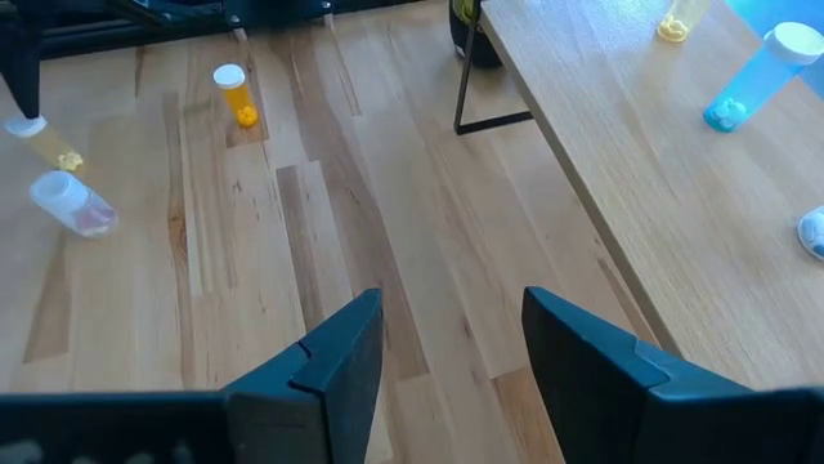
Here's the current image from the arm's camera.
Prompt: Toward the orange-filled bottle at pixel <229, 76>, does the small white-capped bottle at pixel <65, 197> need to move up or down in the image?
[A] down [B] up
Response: [B]

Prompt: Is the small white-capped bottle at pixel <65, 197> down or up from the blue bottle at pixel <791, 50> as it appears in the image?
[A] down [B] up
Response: [A]

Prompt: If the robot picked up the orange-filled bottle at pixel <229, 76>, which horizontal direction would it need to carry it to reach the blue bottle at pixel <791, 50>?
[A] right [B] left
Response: [A]

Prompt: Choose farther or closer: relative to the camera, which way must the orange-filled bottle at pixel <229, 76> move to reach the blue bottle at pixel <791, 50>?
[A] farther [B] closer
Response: [B]

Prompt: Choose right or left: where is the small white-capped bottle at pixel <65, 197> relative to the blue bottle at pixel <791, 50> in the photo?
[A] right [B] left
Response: [B]

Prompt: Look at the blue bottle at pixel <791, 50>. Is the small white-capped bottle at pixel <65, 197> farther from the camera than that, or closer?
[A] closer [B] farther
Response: [B]

